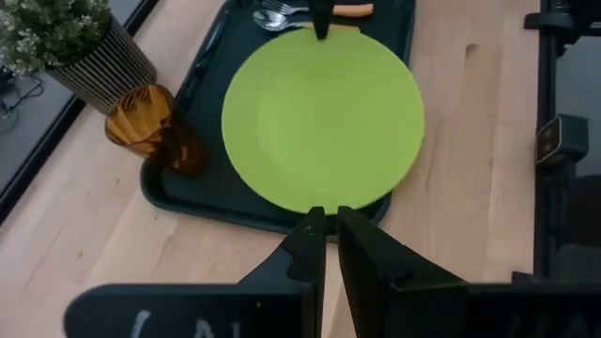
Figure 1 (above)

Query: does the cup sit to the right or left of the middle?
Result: left
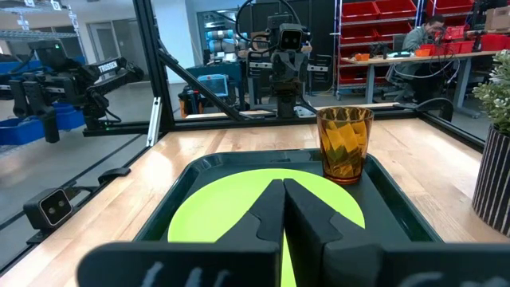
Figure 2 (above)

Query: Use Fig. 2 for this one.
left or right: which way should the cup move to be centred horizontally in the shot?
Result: left
